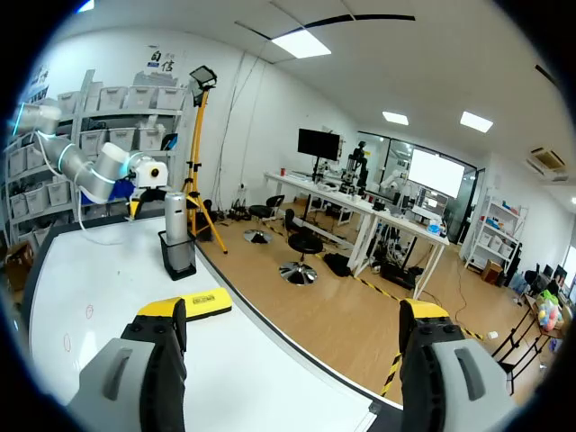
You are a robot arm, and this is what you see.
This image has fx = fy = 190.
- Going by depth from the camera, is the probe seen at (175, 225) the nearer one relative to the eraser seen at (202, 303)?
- no
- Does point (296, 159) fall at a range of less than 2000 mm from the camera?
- no
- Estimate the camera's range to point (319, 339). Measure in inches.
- 43.2 in
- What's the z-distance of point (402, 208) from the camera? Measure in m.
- 2.222 m
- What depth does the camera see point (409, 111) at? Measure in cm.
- 290.6 cm
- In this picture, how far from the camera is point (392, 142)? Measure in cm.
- 472.0 cm
